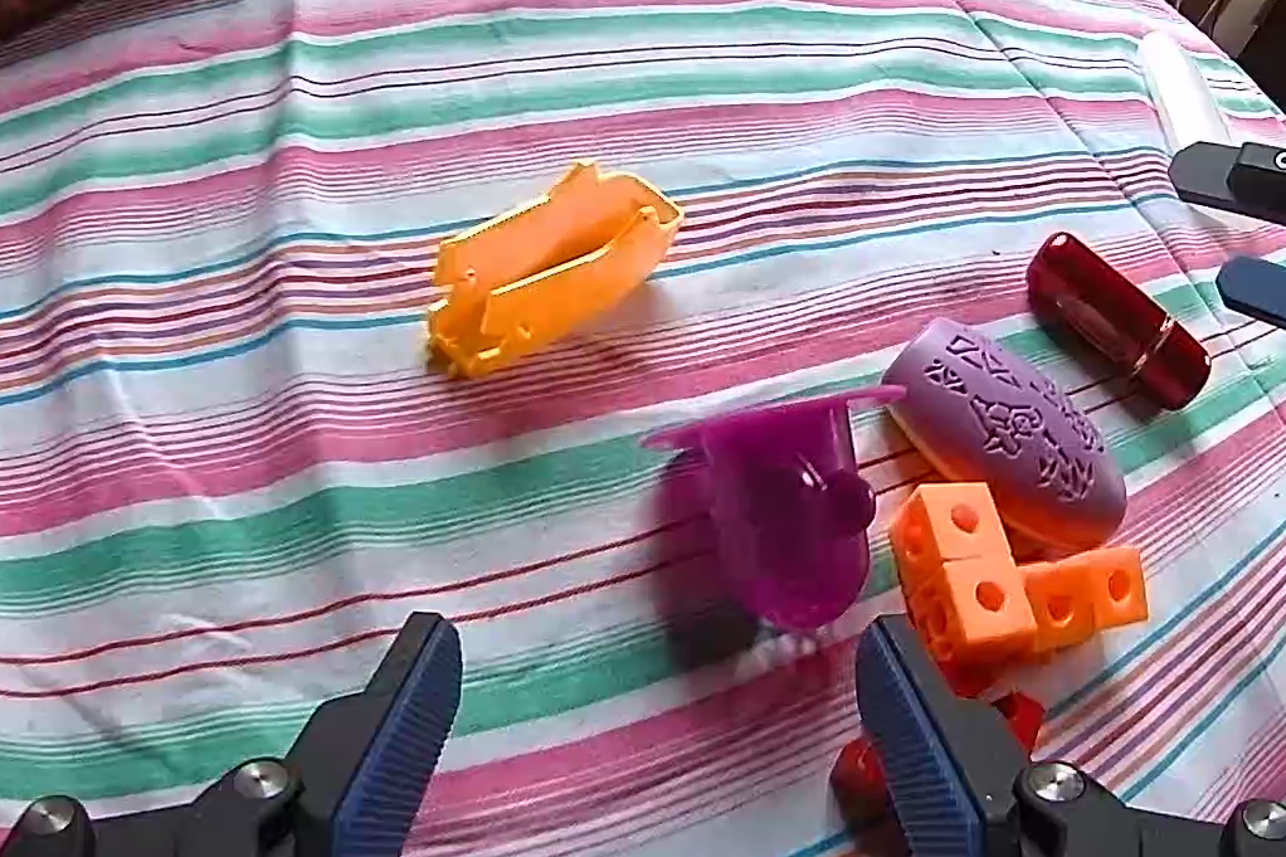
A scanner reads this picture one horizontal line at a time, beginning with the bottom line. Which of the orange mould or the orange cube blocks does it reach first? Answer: The orange cube blocks.
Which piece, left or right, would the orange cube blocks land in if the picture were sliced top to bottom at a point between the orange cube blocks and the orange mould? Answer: Right.
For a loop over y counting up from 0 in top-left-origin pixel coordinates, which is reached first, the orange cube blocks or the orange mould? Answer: The orange mould.
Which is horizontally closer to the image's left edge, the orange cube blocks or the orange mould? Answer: The orange mould.
